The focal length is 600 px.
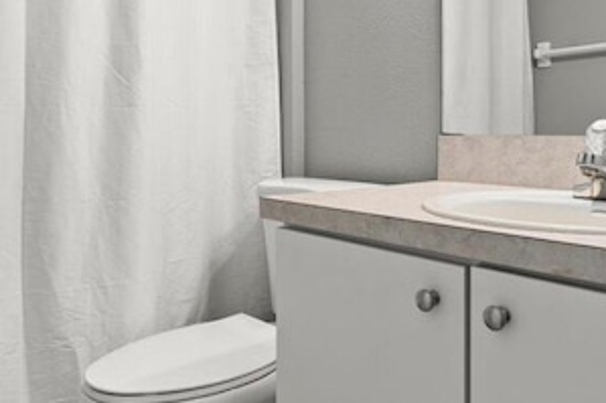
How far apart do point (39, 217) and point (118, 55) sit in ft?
1.46

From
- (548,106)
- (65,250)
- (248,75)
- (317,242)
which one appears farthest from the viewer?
(248,75)

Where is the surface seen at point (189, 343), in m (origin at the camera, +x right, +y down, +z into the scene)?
(-0.27, 0.33, 1.52)

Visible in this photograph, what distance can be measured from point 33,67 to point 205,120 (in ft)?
1.55

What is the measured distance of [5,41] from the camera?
4.49 ft

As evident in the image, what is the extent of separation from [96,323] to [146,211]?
0.98 feet

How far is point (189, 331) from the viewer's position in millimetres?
1602

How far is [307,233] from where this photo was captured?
102 cm

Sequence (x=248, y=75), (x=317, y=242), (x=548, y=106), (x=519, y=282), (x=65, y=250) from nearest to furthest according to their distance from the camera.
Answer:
(x=519, y=282)
(x=317, y=242)
(x=548, y=106)
(x=65, y=250)
(x=248, y=75)

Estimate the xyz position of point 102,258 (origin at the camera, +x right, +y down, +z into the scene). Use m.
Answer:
(-0.51, 0.14, 1.59)

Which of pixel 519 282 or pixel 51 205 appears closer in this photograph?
pixel 519 282

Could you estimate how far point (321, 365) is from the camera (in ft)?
3.28

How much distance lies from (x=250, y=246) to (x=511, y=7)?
39.8 inches

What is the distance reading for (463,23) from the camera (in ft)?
4.64

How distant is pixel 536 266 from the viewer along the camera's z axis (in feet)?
2.34

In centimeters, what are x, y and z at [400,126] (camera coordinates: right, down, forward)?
(26, -20, 159)

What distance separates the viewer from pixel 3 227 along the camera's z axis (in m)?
1.42

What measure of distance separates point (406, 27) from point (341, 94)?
11.8 inches

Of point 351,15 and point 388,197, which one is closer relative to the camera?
point 388,197

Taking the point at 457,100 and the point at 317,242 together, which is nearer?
the point at 317,242

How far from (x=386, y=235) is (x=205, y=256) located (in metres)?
0.98

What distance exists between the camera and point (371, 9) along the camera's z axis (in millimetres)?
1622

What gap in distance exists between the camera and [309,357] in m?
1.02
